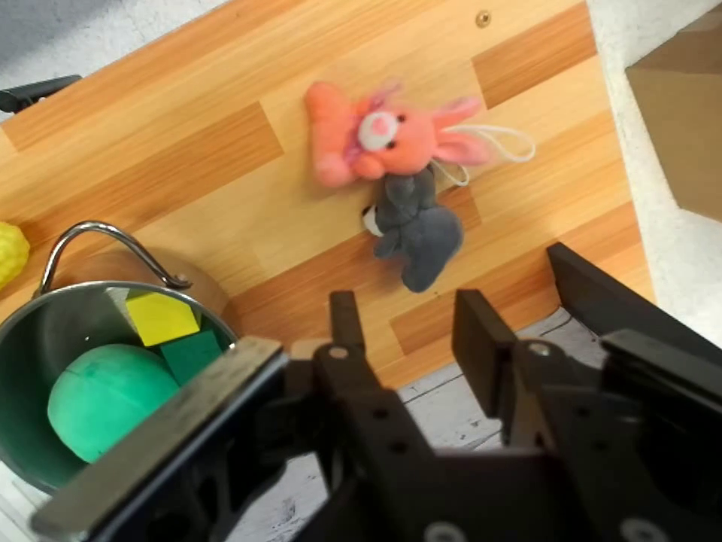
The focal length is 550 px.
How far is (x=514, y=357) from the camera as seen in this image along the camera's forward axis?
0.13 m

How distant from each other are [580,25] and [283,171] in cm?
17.7

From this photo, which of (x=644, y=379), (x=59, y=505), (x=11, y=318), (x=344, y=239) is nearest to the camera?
(x=59, y=505)

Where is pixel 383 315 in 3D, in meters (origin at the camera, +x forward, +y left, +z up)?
(0.346, -0.014, -0.027)

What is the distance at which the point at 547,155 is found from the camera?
12.86 inches

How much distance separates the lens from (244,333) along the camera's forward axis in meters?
0.33

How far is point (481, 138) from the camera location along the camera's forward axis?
316mm

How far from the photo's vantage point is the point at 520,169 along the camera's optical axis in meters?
0.33

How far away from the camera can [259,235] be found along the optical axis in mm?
310

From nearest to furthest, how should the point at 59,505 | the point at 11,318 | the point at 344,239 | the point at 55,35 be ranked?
the point at 59,505, the point at 11,318, the point at 344,239, the point at 55,35

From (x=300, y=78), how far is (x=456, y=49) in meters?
0.08

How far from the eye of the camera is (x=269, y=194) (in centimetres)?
30.3

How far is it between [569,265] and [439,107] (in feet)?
0.38

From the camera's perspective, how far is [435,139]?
12.05 inches

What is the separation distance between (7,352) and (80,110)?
12.4 centimetres

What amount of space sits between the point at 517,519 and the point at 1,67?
0.89 meters

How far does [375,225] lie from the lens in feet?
1.00

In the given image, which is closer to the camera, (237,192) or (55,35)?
(237,192)

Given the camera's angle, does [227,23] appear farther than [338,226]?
No

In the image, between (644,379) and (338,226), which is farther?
(338,226)

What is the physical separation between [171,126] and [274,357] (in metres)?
0.20

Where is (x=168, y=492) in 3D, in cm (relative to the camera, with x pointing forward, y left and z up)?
(8.6, 3.1, -3.5)

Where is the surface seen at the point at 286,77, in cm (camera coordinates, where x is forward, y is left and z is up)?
(28.2, 3.9, 10.0)
